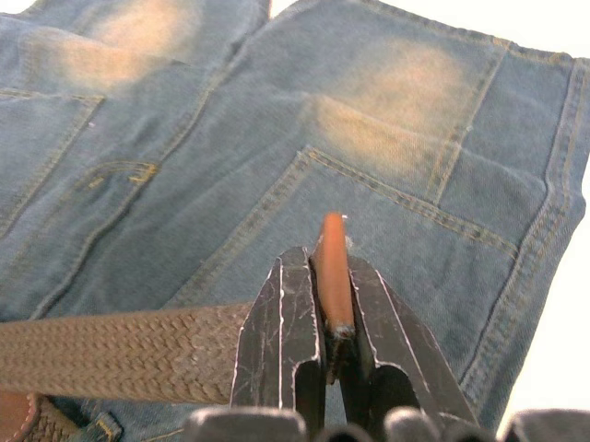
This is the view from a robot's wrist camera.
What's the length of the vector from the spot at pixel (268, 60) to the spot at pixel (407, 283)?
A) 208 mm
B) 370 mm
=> A) 208 mm
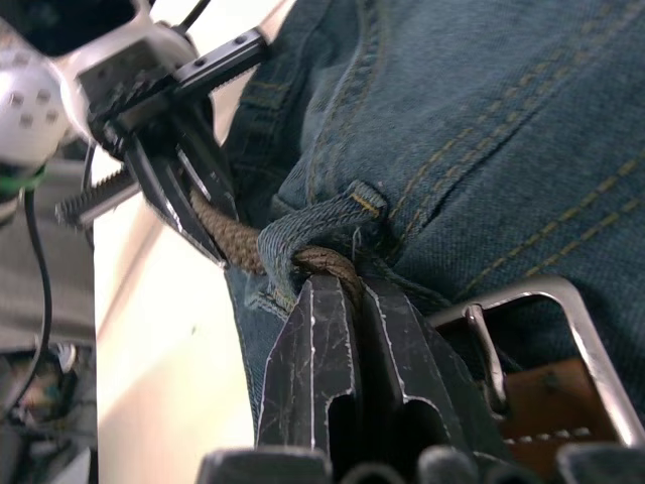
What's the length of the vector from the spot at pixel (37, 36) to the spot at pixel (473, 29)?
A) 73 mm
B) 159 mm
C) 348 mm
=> B) 159 mm
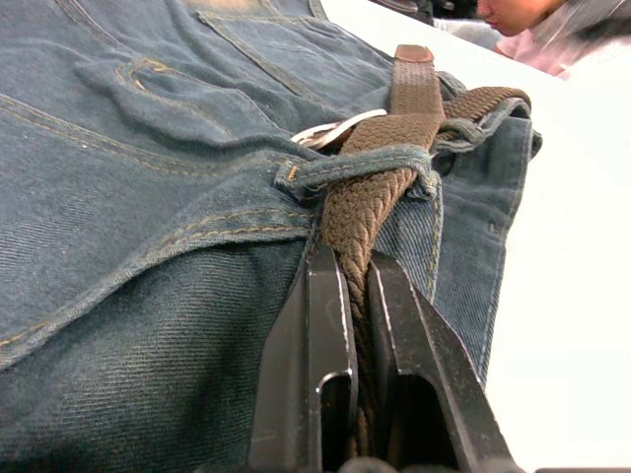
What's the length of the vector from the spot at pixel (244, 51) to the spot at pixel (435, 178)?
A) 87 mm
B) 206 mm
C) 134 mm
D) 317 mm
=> B) 206 mm
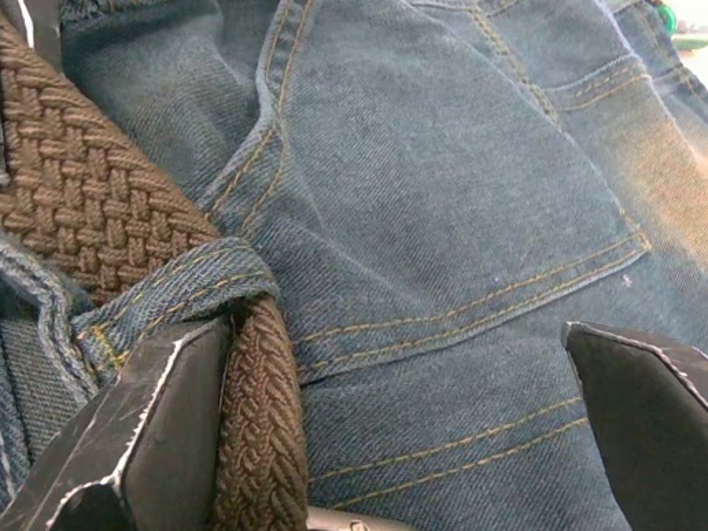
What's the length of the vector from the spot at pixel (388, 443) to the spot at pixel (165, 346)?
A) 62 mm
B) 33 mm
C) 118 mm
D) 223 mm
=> A) 62 mm
